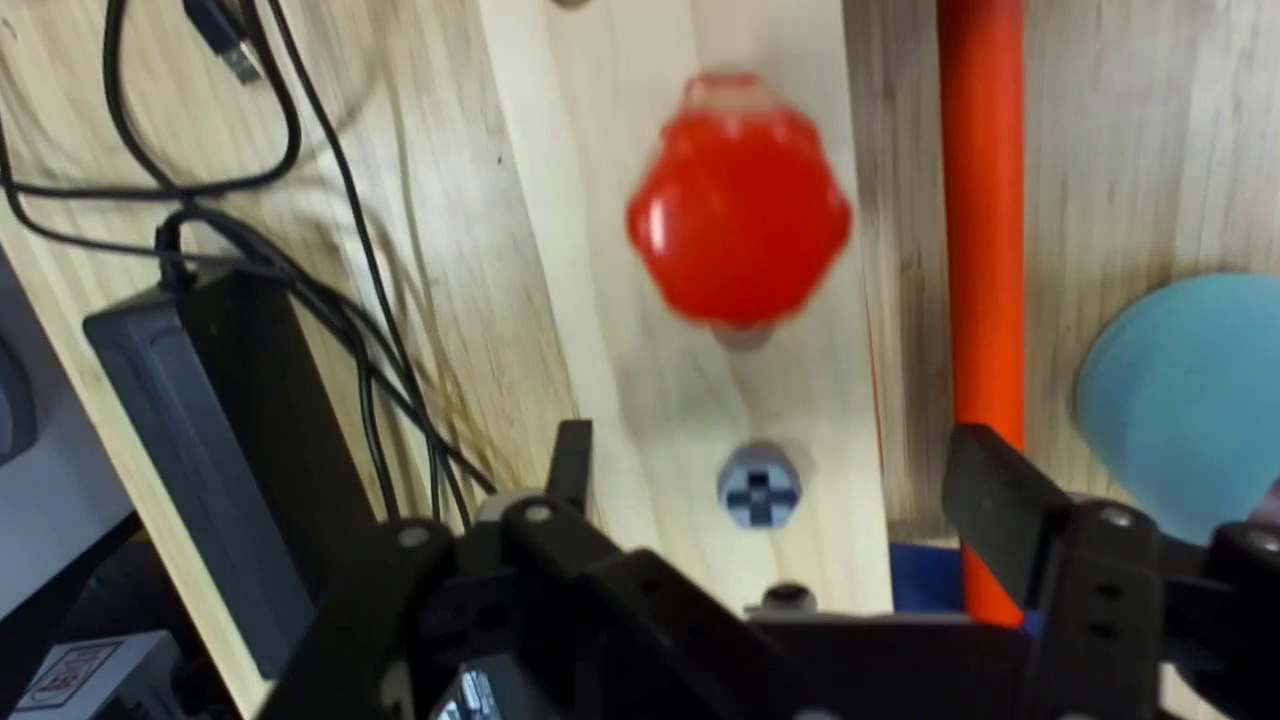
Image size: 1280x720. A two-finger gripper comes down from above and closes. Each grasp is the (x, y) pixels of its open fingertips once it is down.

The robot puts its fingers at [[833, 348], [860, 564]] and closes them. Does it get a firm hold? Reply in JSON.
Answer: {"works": false, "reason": "misses"}

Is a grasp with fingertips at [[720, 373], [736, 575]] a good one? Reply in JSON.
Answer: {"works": true}

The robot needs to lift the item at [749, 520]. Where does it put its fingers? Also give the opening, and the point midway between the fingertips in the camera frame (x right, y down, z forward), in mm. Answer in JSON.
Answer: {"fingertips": [[673, 480], [848, 476]], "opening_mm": 41, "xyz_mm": [29, 28, 176]}

